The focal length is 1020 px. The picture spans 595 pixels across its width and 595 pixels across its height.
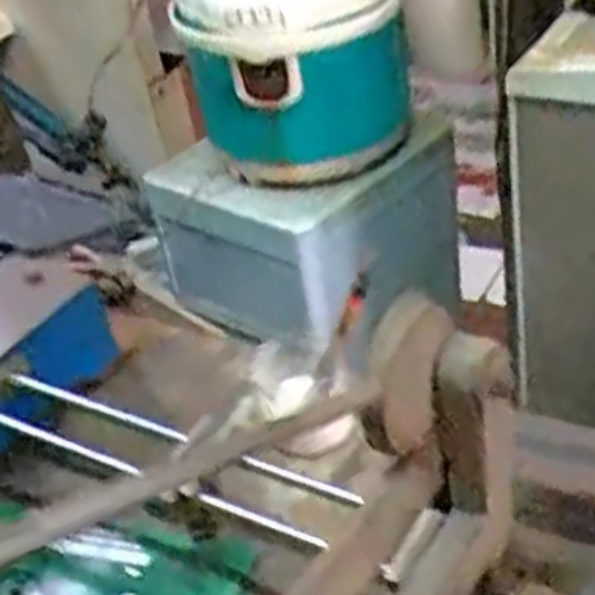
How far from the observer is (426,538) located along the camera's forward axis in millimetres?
751

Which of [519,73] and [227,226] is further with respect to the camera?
[227,226]

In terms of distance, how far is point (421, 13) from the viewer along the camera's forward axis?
87.80 inches

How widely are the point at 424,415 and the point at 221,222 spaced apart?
626 mm

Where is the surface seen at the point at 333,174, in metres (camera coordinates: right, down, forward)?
(0.044, -0.146, 1.236)

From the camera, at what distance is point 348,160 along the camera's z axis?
4.058 feet

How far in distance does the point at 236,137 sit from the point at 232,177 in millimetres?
48

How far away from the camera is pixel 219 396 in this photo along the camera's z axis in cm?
110.1

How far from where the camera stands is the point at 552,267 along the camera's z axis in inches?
41.38

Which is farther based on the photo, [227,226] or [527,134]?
[227,226]

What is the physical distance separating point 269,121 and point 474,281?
1085 mm

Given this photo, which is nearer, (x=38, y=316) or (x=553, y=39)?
(x=553, y=39)

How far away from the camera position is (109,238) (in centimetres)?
142.0

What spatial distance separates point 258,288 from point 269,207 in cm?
16.5

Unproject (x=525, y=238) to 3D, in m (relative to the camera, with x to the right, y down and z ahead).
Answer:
(0.237, -0.061, 1.044)

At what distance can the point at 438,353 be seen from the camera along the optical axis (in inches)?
27.37

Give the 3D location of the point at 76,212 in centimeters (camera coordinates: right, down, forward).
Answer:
(-28.4, -10.9, 136.4)

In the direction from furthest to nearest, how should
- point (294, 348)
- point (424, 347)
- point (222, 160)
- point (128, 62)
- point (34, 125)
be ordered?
point (34, 125)
point (128, 62)
point (222, 160)
point (294, 348)
point (424, 347)

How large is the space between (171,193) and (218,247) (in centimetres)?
11.6

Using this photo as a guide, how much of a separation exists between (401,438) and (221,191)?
1.982 feet

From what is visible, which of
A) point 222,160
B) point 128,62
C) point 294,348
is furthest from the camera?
point 128,62

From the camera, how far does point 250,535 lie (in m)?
0.879

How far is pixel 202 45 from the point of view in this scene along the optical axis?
110.4 cm
